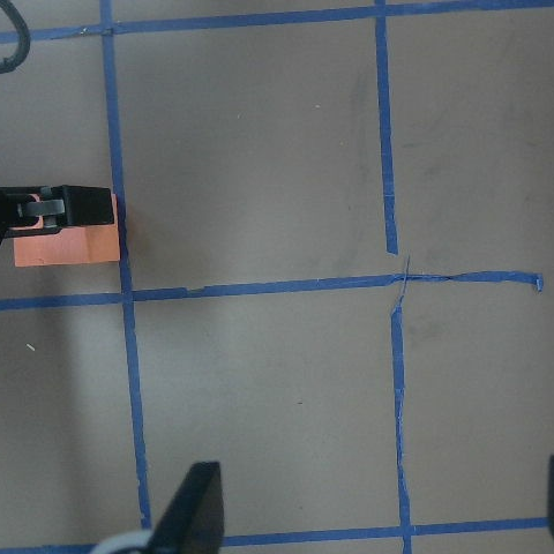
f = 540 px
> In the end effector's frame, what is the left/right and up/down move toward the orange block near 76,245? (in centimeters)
left by 22.4 / up by 5.7
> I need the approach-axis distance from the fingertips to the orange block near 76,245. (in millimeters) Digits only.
269
